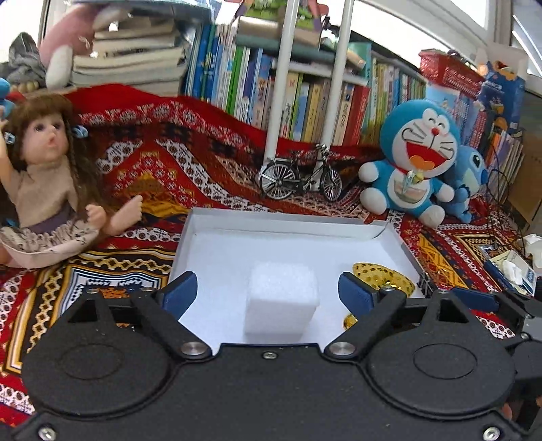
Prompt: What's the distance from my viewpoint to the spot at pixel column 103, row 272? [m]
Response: 0.238 m.

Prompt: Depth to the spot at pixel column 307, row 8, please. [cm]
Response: Roughly 38.9 cm.

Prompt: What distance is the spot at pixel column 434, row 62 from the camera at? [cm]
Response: That's 49.9 cm.

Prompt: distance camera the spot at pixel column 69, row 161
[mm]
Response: 240 mm or so.

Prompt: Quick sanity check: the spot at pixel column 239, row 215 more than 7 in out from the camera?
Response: yes

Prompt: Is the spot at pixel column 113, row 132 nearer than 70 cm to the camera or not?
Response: yes

